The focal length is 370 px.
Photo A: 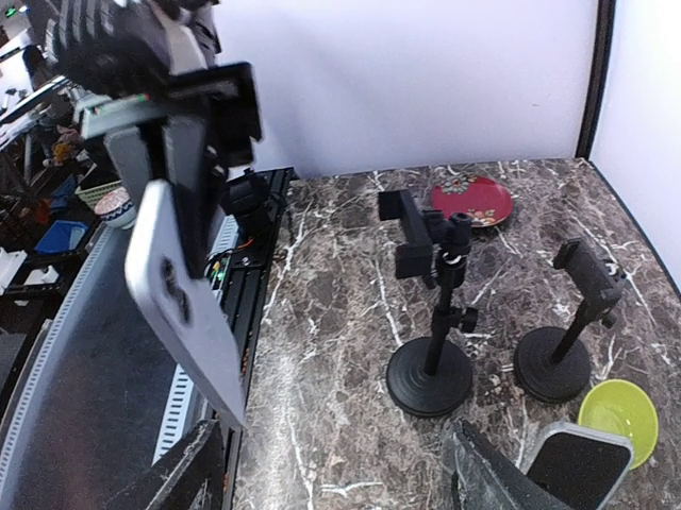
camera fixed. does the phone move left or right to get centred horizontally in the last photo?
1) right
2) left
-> 2)
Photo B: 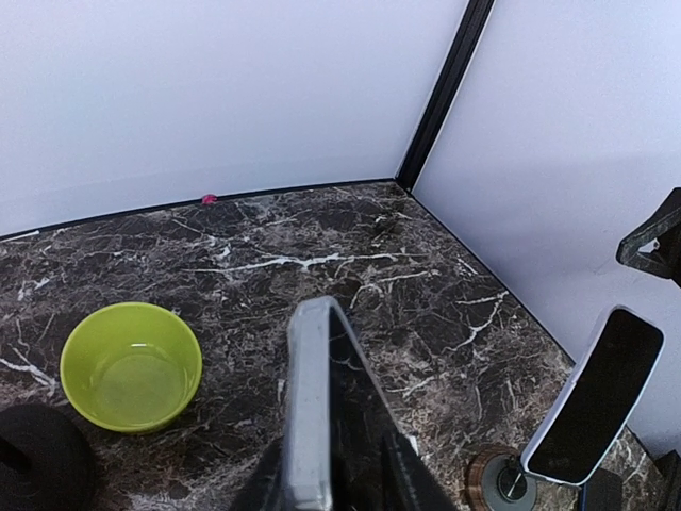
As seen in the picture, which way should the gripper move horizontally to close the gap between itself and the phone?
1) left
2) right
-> 2)
